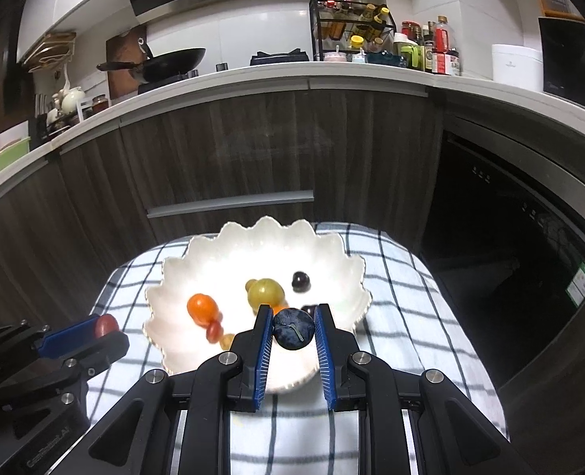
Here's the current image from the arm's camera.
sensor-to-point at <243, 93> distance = 22.1 inches
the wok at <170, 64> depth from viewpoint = 25.0 inches
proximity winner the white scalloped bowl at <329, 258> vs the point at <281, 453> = The point at <281, 453>
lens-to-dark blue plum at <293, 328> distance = 4.5 inches
